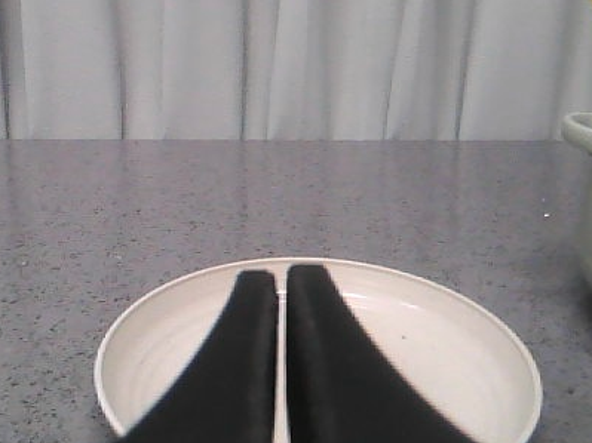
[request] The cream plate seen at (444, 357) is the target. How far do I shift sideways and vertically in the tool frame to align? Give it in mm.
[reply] Right: 82 millimetres and down: 164 millimetres.
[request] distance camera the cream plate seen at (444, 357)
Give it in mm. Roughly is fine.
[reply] Around 362 millimetres.
